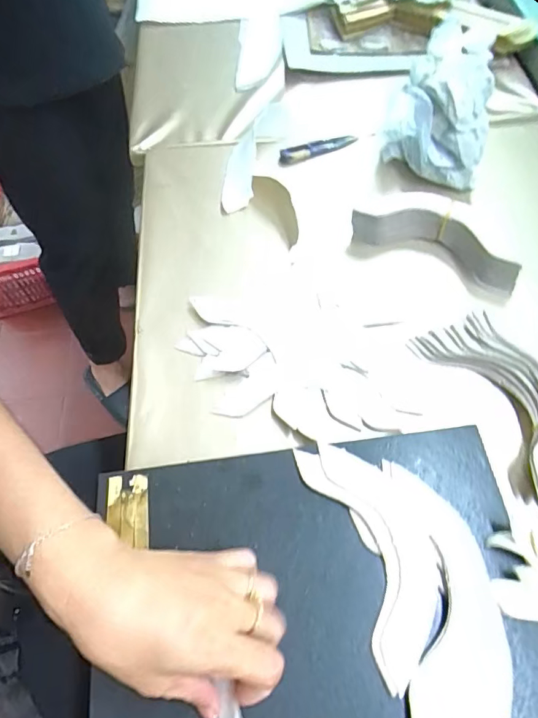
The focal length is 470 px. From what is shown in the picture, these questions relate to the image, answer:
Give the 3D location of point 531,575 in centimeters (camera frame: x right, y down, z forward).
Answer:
(17.8, 14.7, 31.6)

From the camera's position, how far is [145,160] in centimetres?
56.4

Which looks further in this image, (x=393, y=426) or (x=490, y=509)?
(x=393, y=426)

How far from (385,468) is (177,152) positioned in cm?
43.9

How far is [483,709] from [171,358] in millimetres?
346

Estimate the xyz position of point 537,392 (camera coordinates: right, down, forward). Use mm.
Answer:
(226, 28, 394)

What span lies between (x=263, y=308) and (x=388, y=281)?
13.7cm

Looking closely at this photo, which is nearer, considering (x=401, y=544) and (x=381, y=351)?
(x=401, y=544)

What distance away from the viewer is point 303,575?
33.0 cm

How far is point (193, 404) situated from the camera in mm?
419

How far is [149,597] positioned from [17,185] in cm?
70.9

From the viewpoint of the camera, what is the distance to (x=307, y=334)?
0.44 m

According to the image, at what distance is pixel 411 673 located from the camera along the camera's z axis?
0.975 ft

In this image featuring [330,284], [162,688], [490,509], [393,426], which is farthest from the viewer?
[330,284]

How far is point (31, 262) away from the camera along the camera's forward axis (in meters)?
1.19

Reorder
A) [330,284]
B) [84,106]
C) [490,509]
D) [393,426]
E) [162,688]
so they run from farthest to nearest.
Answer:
1. [84,106]
2. [330,284]
3. [393,426]
4. [490,509]
5. [162,688]

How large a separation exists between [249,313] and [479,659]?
1.048 feet

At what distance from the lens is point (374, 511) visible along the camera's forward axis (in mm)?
342

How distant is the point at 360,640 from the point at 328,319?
264mm

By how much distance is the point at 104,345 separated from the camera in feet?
3.44

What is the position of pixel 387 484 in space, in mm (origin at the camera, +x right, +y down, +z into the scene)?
(89, 93, 348)

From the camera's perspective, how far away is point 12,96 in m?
0.64

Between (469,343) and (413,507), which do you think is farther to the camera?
(469,343)
